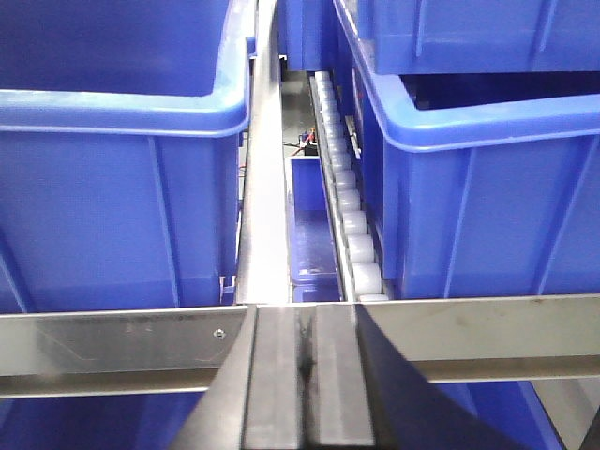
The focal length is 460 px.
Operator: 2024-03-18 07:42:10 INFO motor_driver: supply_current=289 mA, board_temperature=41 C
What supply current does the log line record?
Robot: The log line records a supply current of 289 mA.
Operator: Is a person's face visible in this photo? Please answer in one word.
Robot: No
Operator: Estimate the distance from the camera to point [403, 280].
Robot: Approximately 13.4 in.
Operator: Which of the two, the white roller track located at [347, 217] or point [226, 427], is further from the camera?
Robot: The white roller track located at [347, 217].
Operator: Distance of point [115, 200] from the lens?
Robot: Approximately 10.8 in.
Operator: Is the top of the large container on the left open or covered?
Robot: The top of the large container on the left is open.
Operator: Can you tell how far point [365, 69] is from the camera?
Robot: Approximately 13.1 in.
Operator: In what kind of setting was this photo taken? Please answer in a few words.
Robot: A rack with metal rails
